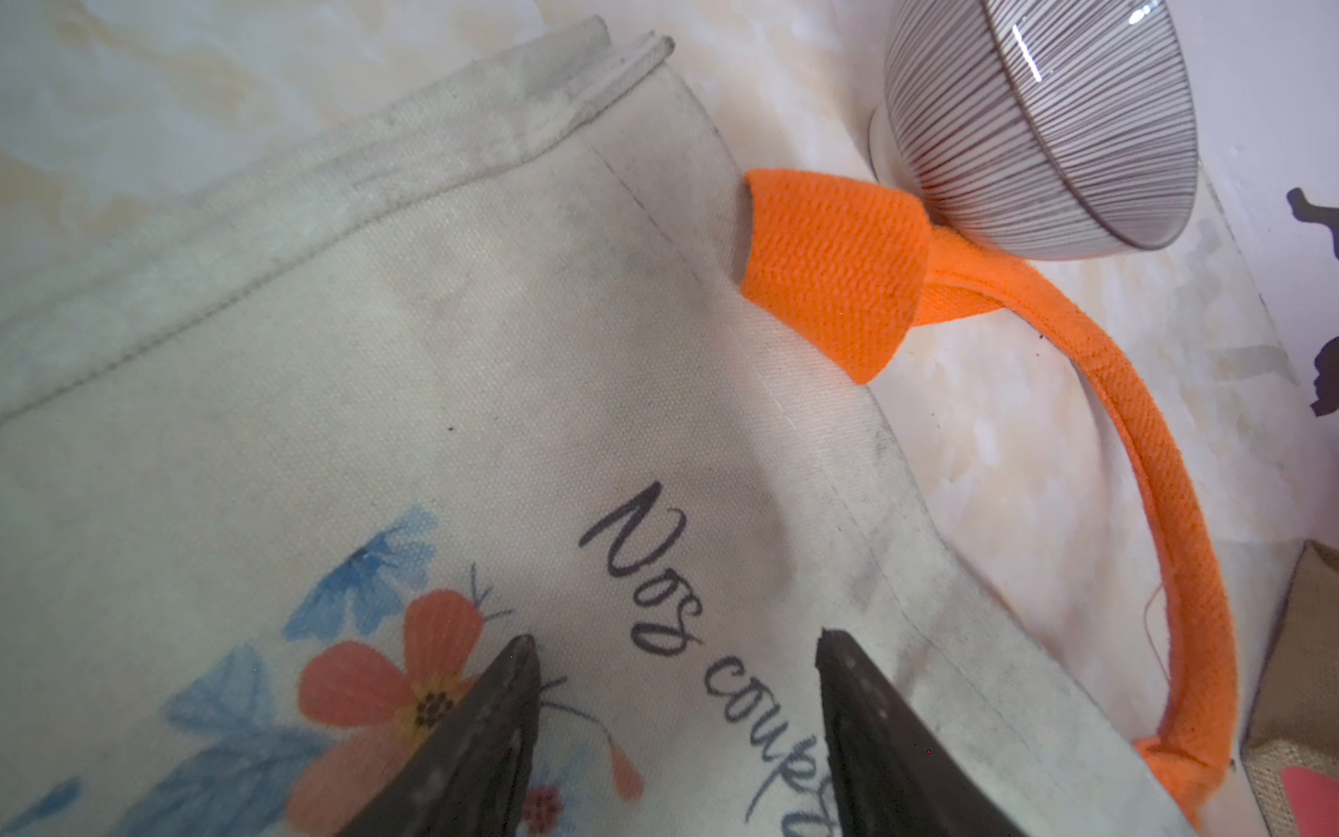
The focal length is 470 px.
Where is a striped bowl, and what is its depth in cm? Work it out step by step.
Position in the image: (1076, 68)
Opposite edges: (871, 129), (1195, 129)
Apparent span = 1195 − 871 = 324 px
Actual span ≈ 10.0 cm
Depth = focal length × actual span ÷ apparent span = 470 × 10.0 ÷ 324 = 14.5 cm
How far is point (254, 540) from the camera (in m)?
0.07
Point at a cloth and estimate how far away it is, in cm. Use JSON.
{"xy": [411, 408], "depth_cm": 8.6}
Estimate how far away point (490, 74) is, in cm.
10.0
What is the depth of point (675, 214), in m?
0.11
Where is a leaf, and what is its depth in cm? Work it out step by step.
Position in the image: (225, 704)
Opposite edges: (203, 675), (245, 730)
Apparent span = √((245 − 203)² + (730 − 675)²) = 69 px
Actual span ≈ 1.0 cm
Depth = focal length × actual span ÷ apparent span = 470 × 1.0 ÷ 69 = 6.8 cm
